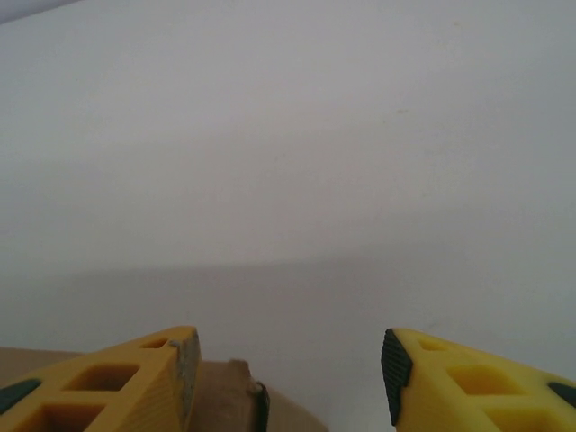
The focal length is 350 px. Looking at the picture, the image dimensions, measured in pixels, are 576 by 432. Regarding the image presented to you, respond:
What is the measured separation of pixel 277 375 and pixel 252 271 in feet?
0.212

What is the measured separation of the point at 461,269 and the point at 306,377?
104mm

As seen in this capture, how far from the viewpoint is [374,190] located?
231mm

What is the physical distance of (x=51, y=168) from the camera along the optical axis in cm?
32.9

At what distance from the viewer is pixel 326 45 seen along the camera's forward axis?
312 mm

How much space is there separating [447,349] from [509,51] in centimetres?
26.7

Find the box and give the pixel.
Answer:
(225,400)

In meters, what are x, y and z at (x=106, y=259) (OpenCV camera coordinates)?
(-0.137, 0.033, 0.261)

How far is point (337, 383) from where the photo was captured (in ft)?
0.601

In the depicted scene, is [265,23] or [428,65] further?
[265,23]

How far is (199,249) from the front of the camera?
24.4cm

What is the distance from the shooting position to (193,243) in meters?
0.248

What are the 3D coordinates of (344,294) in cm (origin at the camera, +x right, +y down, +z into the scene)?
(3.2, 4.6, 20.4)

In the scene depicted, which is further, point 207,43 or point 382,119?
point 207,43

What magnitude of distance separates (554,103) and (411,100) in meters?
0.090

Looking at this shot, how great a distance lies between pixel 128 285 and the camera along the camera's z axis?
245mm

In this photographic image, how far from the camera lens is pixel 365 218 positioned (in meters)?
0.224

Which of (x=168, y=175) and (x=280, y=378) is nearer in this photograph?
(x=280, y=378)
